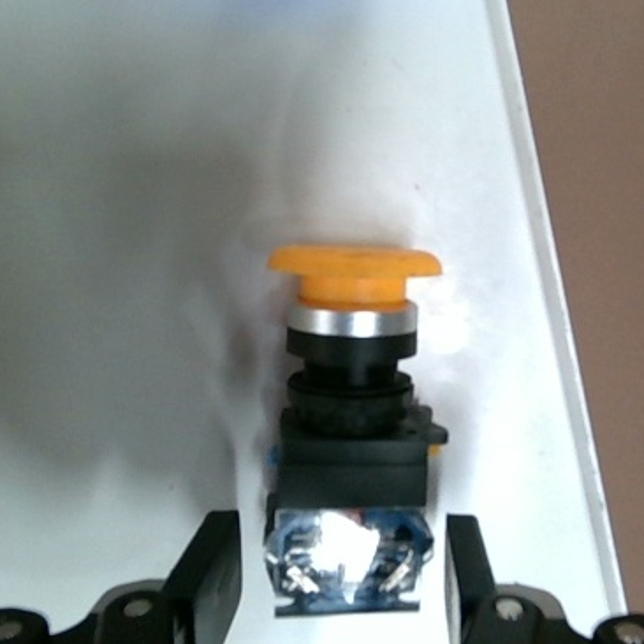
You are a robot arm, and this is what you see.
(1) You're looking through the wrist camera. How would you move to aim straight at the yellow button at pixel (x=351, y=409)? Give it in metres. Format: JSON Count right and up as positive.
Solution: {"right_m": 0.002, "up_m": 0.037}
